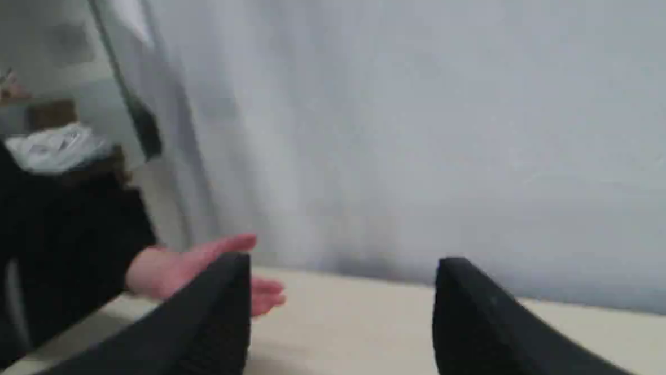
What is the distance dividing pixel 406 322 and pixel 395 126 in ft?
0.950

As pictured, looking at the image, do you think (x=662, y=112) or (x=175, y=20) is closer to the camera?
(x=662, y=112)

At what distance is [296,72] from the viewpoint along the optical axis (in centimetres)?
80.7

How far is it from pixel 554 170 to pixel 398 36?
280 millimetres

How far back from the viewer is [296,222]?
0.914 m

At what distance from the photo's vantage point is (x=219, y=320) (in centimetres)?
9.4

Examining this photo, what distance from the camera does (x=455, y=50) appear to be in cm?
68.0

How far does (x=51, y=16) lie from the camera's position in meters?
1.999

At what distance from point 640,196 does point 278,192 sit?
0.553 meters

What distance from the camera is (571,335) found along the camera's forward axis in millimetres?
646

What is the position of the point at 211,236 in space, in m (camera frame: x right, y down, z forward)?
(-0.248, 0.101, 1.034)

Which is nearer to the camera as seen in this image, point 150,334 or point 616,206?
point 150,334

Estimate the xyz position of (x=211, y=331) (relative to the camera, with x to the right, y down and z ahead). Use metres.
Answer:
(-0.021, 0.025, 0.090)

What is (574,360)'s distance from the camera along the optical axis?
2.90 inches

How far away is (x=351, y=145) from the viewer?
0.804 metres

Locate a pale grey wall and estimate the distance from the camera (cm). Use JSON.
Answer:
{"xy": [423, 131], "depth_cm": 74.1}

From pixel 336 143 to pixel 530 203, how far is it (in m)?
0.305

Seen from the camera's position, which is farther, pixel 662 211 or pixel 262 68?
pixel 262 68
